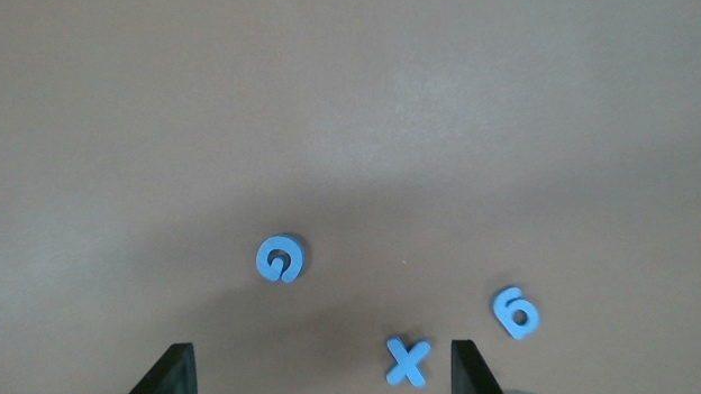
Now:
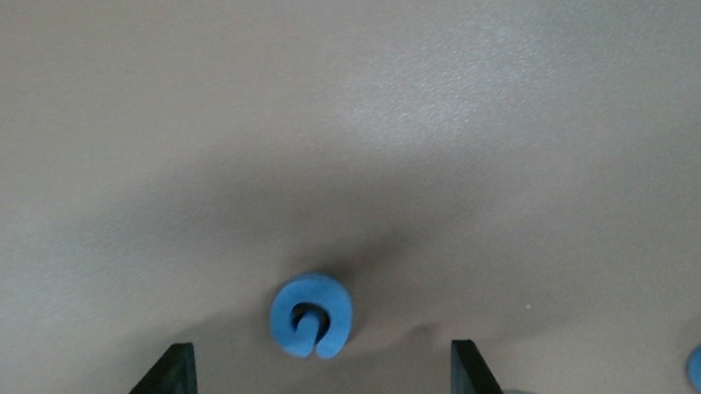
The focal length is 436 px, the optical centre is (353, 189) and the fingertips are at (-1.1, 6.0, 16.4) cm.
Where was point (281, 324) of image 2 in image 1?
[263, 261]
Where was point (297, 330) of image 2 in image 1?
[271, 265]
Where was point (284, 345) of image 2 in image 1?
[263, 271]
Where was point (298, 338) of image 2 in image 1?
[271, 269]
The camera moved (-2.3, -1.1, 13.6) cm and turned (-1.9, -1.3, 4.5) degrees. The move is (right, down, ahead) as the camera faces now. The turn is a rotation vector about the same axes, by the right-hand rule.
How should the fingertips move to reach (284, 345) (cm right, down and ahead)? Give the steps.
In image 1: (263, 271)
Lens distortion: small
Without the rotation = (263, 271) rotated by (1.9, 1.3, -4.5) degrees = (280, 262)
Parallax in y = 262 - 345 = -83 px
Pixels from centre = 262 - 189 = 73 px
Depth = (focal length × move down - pixels from centre × move ahead) / parallax = (436 × (-1.1) - 73 × 13.6) / (-83) = (-479.6 - 992.8) / (-83) = -1472.4 / (-83) = 17.7 cm
Right of the camera = (x - centre x) × depth / focal length = (284 - 353) × 17.7 / 436 = -2.8 cm
Down from the camera = (y - centre y) × depth / focal length = (345 - 189) × 17.7 / 436 = 6.3 cm
From the fingertips = (right, down, depth) - fingertips = (-2.8, 6.3, 17.7) - (-1.1, 6.0, 16.4) = (-1.7, 0.3, 1.3) cm
Is that point where the fingertips would close? maybe
